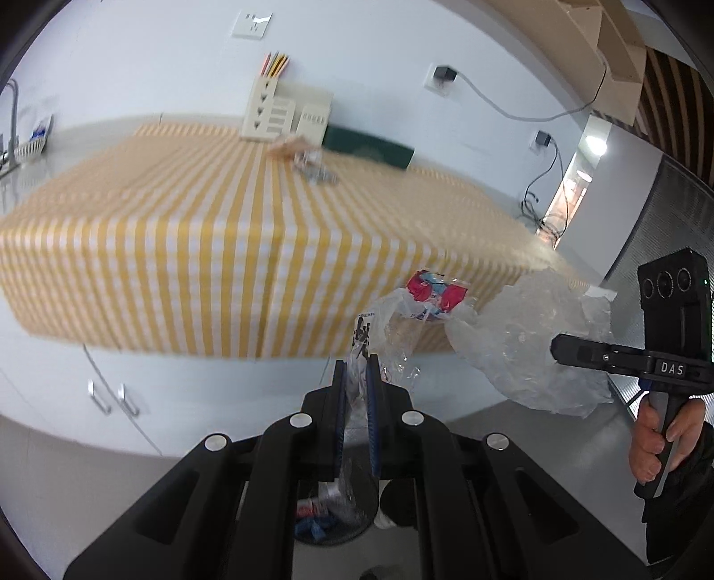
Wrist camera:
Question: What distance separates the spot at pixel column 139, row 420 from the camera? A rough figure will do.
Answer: 16 inches or so.

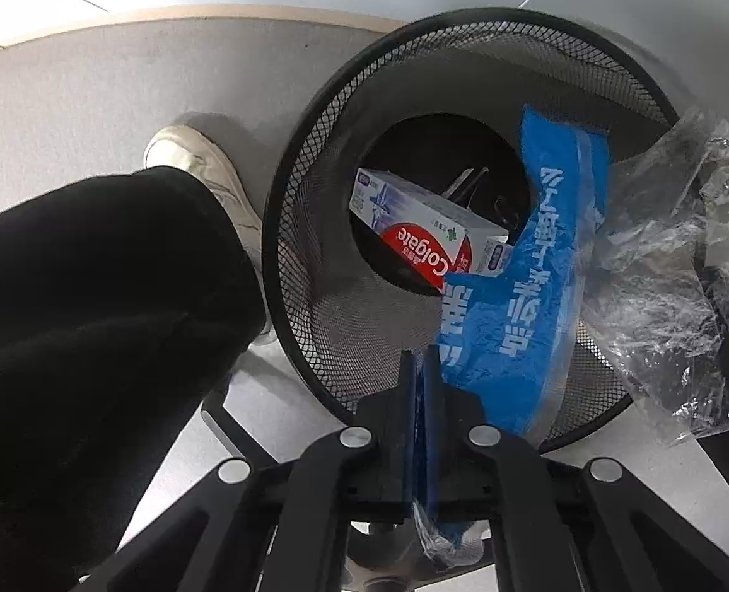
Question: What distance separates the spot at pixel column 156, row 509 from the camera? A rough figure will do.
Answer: 25 inches or so.

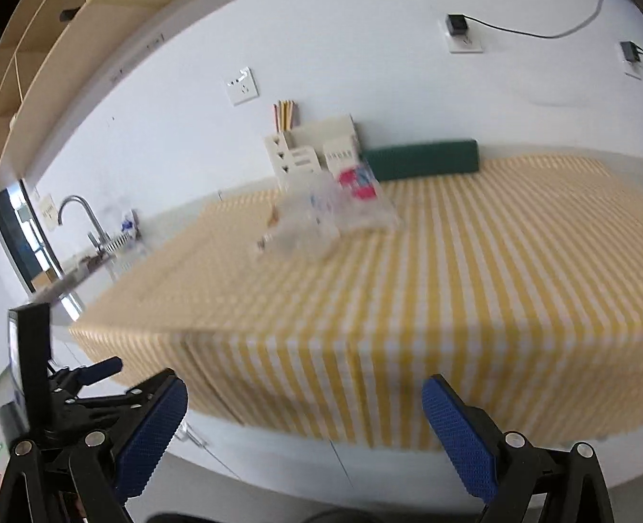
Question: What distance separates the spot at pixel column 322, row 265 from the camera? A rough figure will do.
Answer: 14 inches or so.

